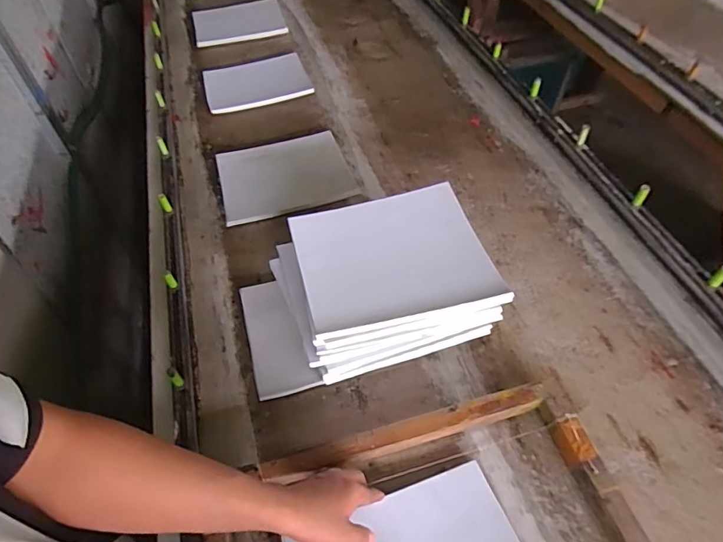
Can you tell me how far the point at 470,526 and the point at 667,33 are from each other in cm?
124.9

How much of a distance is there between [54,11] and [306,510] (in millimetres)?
1541

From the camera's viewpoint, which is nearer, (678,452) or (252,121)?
(678,452)

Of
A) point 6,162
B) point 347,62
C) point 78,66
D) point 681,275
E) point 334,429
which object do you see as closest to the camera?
point 334,429

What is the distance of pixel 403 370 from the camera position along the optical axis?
74.6 centimetres

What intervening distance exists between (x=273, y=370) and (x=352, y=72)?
82.1cm

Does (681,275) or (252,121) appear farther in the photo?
(252,121)

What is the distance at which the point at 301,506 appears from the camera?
0.491m

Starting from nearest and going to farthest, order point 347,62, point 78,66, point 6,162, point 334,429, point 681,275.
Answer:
point 334,429 → point 681,275 → point 6,162 → point 347,62 → point 78,66

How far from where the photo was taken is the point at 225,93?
1102 mm

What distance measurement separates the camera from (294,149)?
3.308ft

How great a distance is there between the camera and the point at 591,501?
638 mm

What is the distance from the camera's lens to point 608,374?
0.732 metres

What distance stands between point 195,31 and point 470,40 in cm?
75.4

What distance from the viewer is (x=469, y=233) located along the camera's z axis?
0.705 meters

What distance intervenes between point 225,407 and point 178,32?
1102 millimetres

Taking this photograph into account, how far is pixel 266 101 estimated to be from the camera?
43.63 inches

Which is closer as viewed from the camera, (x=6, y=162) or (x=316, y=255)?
(x=316, y=255)

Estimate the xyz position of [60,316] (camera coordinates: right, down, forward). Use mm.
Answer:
(-888, 131, 1337)

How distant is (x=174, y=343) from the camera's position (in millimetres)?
724

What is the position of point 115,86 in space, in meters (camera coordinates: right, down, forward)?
(-0.717, -0.537, 1.309)

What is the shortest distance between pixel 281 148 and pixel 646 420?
2.671ft

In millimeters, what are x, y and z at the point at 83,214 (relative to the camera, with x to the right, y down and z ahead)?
(-820, -167, 1329)
